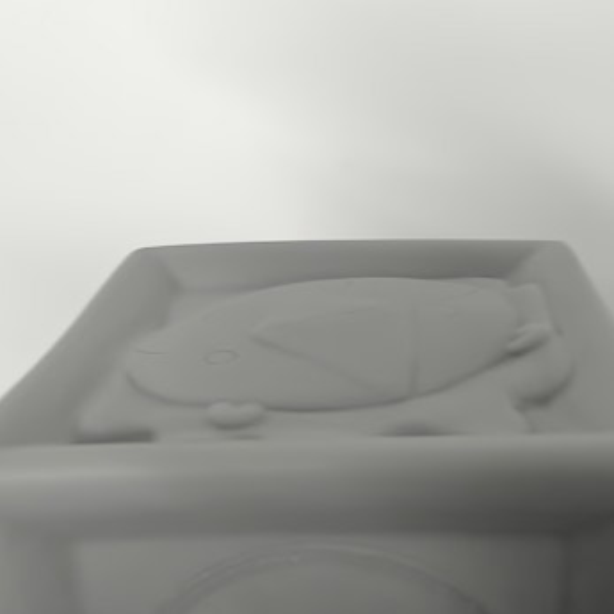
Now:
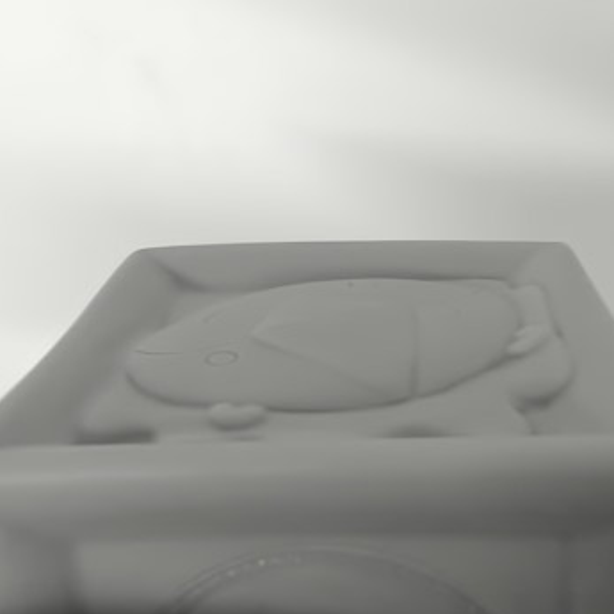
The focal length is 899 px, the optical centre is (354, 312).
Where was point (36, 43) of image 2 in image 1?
out of view
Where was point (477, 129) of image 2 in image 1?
out of view
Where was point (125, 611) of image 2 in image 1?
moved
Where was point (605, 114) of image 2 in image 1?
out of view
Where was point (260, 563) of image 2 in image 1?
moved
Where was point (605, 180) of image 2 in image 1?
out of view
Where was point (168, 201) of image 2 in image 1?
out of view
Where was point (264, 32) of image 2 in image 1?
out of view
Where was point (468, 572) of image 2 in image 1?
moved
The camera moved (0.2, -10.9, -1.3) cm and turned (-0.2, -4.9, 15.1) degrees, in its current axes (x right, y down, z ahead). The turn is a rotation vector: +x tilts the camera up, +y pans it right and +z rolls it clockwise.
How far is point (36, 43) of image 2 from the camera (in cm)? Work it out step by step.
Match in image 1: out of view, so can't triangulate
Estimated depth ≈ 19.9 cm
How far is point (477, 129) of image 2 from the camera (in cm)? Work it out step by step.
Match in image 1: out of view, so can't triangulate
Estimated depth ≈ 20.3 cm
